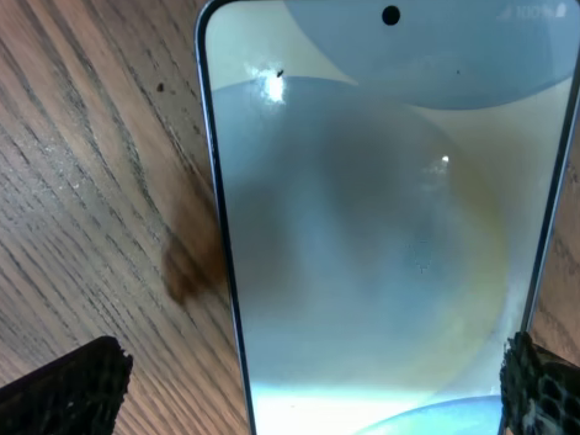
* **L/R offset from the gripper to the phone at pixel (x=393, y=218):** Right 2 centimetres
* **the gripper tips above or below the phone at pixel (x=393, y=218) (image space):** Below
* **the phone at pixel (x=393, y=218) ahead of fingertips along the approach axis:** 1 centimetre
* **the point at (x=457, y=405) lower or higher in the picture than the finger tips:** Lower
